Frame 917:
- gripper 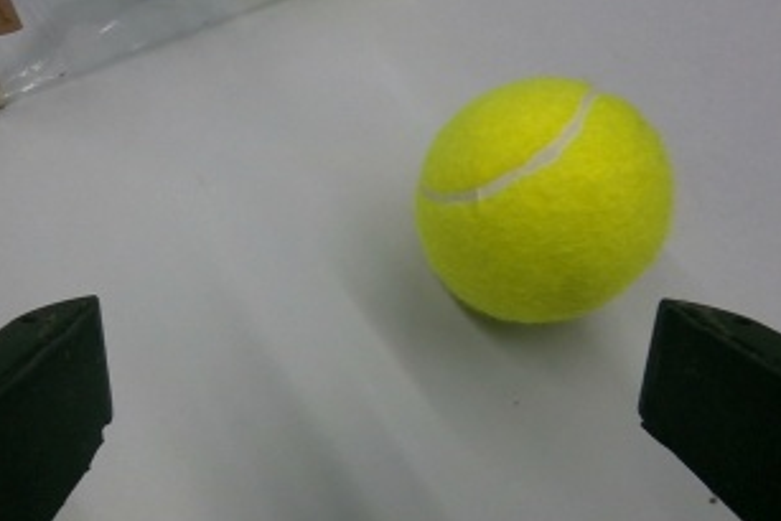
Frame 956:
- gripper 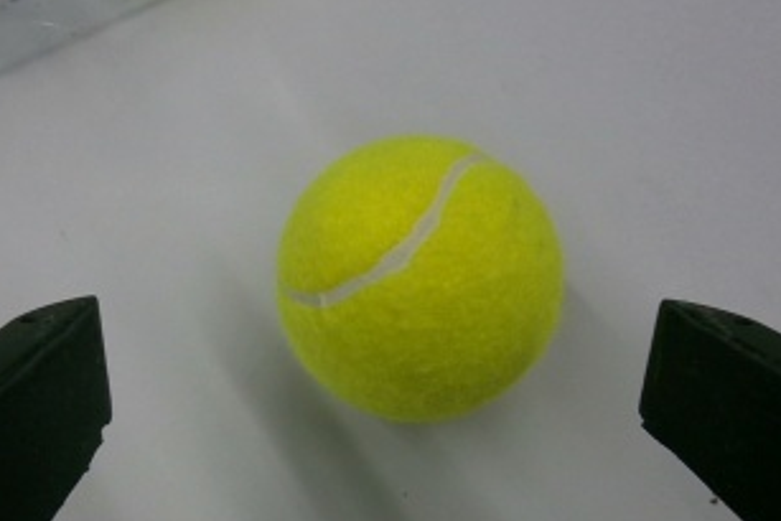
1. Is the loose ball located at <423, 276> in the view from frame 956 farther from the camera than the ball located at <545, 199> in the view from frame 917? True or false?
false
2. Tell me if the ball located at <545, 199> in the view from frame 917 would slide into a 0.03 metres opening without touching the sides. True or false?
false
